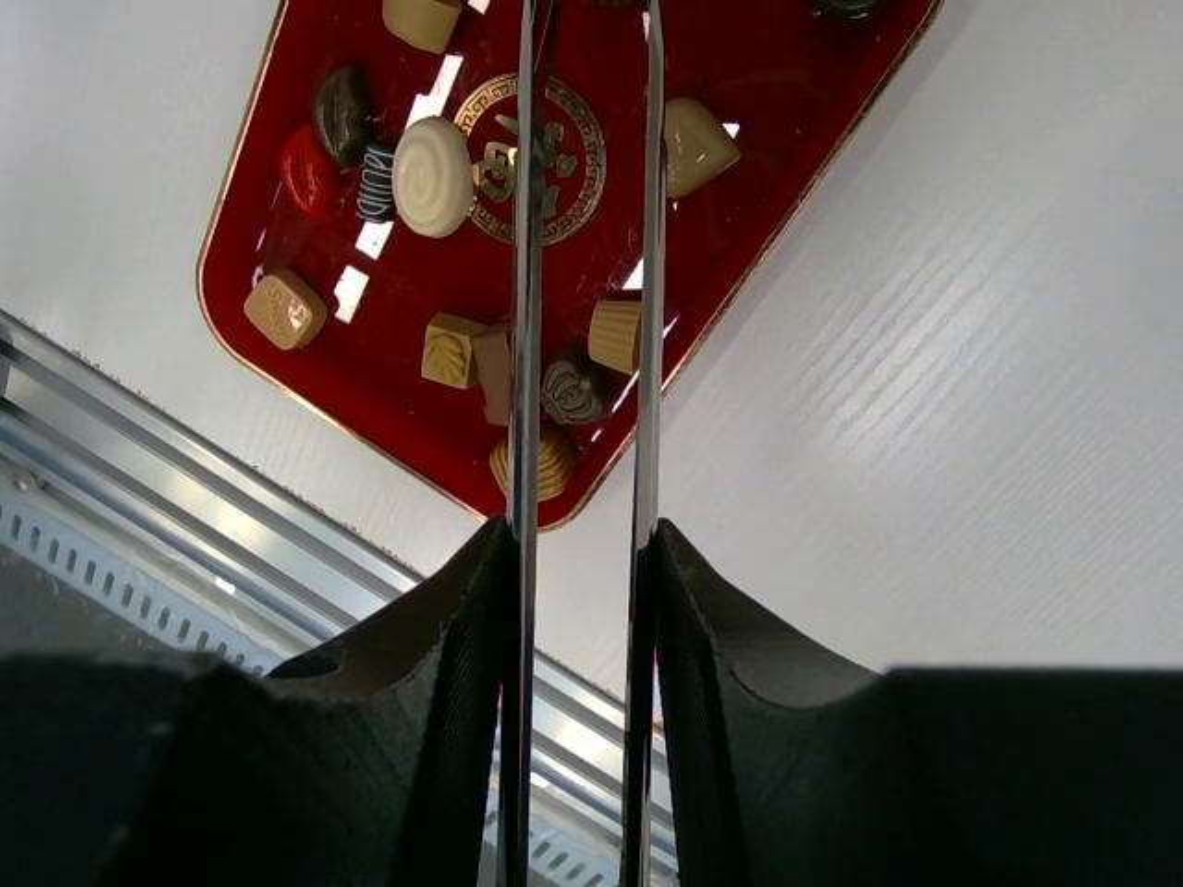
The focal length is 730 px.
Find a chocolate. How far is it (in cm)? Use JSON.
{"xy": [342, 106], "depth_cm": 23.6}
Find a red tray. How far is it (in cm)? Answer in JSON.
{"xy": [790, 74], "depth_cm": 21.3}
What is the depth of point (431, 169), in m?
0.236
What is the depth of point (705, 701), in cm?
7.3
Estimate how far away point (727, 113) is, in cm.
22.1
